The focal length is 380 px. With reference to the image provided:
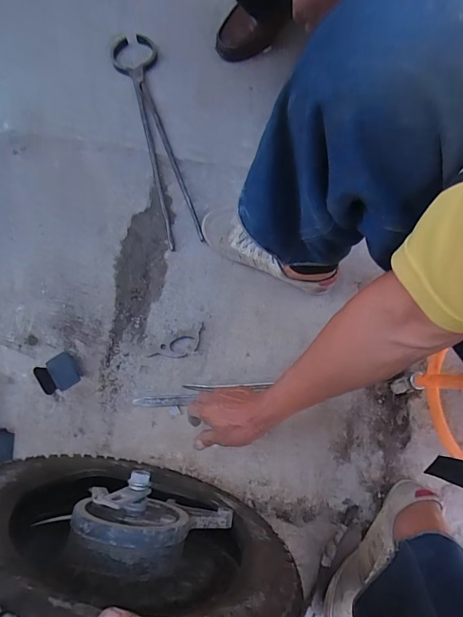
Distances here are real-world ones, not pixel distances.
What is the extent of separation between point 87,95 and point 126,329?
0.515 m

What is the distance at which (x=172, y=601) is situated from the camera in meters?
0.335

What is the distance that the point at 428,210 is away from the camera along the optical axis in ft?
0.897

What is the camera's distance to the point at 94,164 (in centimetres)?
78.0

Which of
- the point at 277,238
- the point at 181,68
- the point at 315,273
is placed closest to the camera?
the point at 277,238

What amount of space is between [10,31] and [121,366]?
2.360ft

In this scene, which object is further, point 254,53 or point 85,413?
point 254,53

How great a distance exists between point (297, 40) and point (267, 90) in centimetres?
12.0

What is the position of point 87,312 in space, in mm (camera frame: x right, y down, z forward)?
(-276, 7, 721)

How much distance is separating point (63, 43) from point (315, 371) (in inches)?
34.12

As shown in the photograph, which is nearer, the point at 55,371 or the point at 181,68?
the point at 55,371

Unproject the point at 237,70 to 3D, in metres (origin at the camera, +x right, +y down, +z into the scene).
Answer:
(0.013, -0.514, 0.810)

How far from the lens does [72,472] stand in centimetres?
50.2

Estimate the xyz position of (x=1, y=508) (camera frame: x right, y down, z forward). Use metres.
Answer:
(-0.227, 0.197, 0.370)

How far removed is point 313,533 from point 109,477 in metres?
0.375

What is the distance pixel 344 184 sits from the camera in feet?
0.918

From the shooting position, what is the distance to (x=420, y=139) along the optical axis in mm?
244

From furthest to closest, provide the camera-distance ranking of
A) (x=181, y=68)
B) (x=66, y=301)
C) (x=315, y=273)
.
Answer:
(x=181, y=68) > (x=66, y=301) > (x=315, y=273)

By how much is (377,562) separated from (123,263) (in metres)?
0.677

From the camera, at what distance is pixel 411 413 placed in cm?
71.1

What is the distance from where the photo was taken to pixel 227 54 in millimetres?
822

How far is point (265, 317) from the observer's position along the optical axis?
730mm

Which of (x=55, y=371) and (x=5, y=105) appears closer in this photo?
(x=55, y=371)
